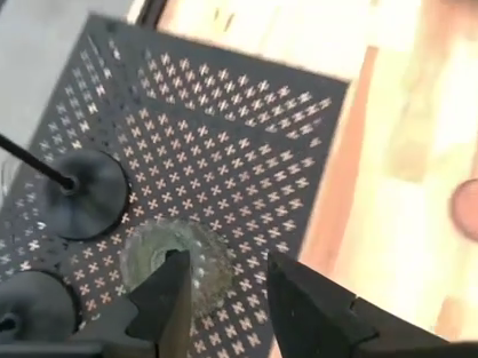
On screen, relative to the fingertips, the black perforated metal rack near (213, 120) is higher.
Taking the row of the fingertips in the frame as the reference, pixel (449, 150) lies above it.
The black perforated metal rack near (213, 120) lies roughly 189 mm from the fingertips.
